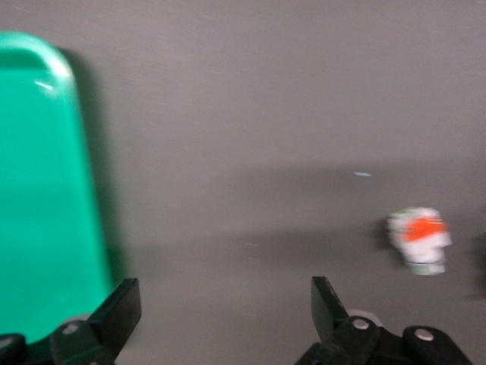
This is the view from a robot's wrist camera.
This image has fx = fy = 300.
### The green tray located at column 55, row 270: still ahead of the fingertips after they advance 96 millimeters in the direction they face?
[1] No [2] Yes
[2] Yes

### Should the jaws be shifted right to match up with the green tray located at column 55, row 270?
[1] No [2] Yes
[1] No

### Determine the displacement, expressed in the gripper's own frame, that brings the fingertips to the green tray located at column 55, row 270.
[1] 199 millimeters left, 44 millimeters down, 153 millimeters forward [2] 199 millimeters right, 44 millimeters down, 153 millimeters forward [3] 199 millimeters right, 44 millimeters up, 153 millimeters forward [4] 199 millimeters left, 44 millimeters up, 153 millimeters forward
[1] 199 millimeters left, 44 millimeters down, 153 millimeters forward

